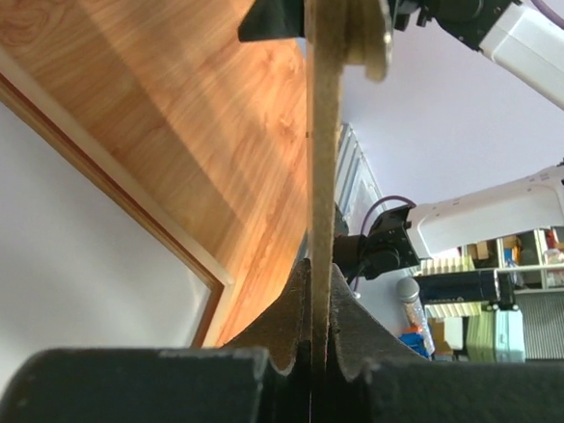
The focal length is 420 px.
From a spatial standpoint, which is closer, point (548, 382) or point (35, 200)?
point (548, 382)

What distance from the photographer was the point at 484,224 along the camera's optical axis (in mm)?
492

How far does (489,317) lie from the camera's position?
3628 mm

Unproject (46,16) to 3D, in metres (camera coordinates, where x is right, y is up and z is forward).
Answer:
(-0.168, 0.140, 0.318)

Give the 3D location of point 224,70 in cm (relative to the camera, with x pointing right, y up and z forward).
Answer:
(-6.5, 16.1, 48.8)

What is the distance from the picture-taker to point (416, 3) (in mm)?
411

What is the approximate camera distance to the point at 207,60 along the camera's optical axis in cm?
46.6

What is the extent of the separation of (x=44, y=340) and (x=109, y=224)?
9.3cm

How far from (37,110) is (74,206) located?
0.068 m

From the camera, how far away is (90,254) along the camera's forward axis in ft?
1.034

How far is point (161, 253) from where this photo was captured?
369 millimetres

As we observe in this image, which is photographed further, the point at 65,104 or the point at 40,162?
the point at 65,104

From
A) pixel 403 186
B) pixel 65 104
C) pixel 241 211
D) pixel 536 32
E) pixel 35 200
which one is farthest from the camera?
pixel 403 186

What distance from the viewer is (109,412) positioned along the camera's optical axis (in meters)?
0.032

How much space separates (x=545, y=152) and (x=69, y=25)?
77.6 centimetres

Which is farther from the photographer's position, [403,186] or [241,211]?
[403,186]

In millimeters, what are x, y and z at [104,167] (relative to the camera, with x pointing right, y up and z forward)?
(-129, 32, 320)

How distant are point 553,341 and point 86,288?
4590 mm

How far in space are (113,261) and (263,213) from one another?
0.217 meters

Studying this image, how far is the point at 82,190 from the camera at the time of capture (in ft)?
1.045

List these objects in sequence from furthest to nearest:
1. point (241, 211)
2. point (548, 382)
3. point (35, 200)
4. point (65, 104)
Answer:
point (241, 211) > point (65, 104) > point (35, 200) > point (548, 382)

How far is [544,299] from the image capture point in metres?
3.904

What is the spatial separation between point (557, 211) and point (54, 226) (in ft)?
1.602
